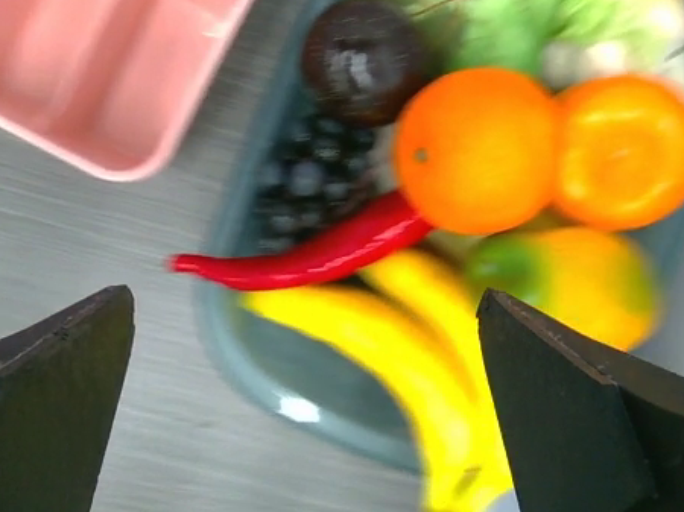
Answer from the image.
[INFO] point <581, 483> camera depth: 96 millimeters
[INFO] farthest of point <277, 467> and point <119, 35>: Point <277, 467>
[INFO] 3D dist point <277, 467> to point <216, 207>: 183 millimeters
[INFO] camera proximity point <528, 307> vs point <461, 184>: Point <528, 307>
